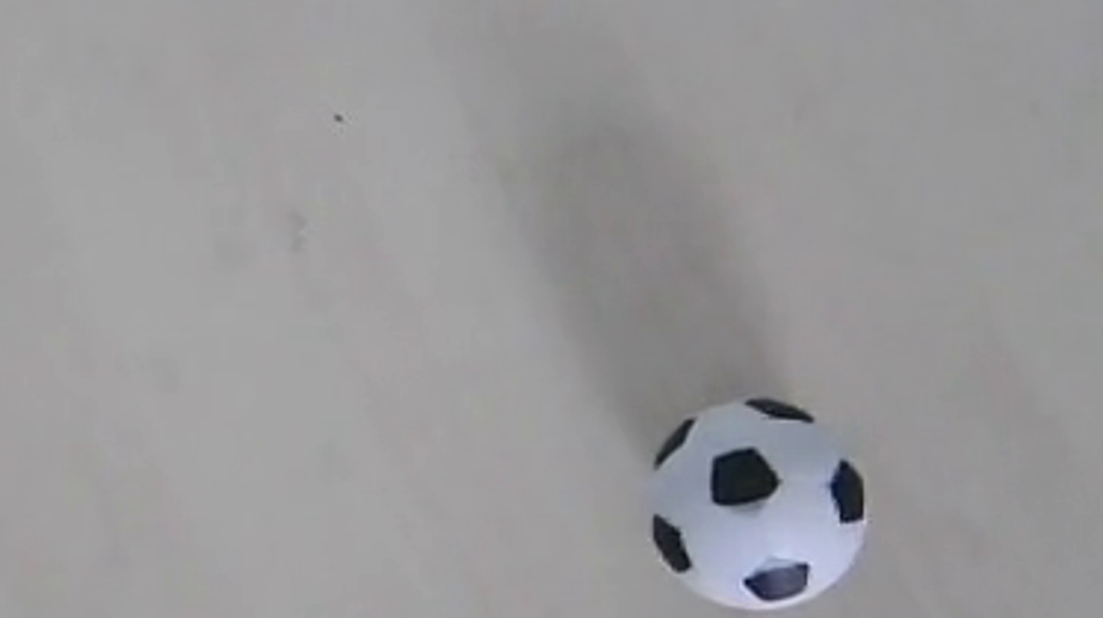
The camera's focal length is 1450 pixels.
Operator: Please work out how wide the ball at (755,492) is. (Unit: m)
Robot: Roughly 0.032 metres.
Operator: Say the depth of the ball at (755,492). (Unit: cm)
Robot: Estimated at 22.5 centimetres.
